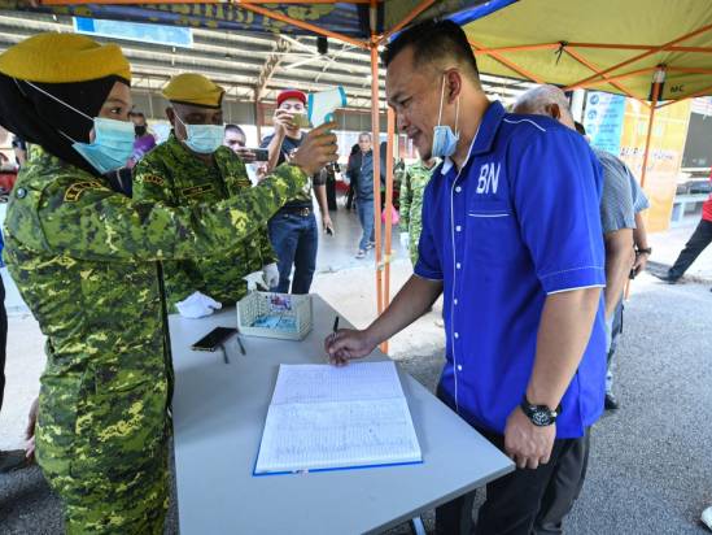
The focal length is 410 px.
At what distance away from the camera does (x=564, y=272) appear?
0.75 meters

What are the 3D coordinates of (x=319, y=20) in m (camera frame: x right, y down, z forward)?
(-0.21, -1.44, 2.42)

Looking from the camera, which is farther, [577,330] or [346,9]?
[346,9]

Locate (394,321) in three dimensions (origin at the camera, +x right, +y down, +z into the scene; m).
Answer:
(0.12, 0.16, 1.23)

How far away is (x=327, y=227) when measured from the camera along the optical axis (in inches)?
157

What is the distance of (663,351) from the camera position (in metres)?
3.09

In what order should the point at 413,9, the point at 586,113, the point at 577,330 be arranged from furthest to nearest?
the point at 586,113 → the point at 413,9 → the point at 577,330

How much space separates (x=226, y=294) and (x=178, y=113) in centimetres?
82

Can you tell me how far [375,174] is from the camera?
2554mm

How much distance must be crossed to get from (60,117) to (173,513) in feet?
5.07

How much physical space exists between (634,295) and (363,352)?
4.32m

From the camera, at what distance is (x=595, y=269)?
0.75m

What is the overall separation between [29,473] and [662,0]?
4099mm

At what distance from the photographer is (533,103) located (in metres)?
1.73

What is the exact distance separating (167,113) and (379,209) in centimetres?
146

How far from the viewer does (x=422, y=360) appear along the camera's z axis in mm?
2923

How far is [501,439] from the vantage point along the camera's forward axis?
3.24 ft

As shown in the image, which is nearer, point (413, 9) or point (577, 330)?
point (577, 330)

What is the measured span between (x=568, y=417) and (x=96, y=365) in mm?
1040

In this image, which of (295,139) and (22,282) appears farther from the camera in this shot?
(295,139)

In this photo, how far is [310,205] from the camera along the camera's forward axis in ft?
10.2

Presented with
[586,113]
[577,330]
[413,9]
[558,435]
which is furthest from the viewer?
[586,113]

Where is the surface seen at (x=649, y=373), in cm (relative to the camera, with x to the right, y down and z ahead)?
(199, 72, 276)
